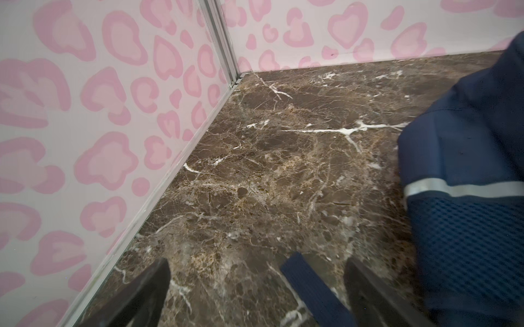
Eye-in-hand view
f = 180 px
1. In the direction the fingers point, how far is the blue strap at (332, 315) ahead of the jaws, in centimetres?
2.1 centimetres
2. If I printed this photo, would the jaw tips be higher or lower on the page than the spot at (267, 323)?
Higher
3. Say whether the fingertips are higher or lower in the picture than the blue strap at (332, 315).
Higher
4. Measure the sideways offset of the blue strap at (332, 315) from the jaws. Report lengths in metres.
Right: 0.064 metres
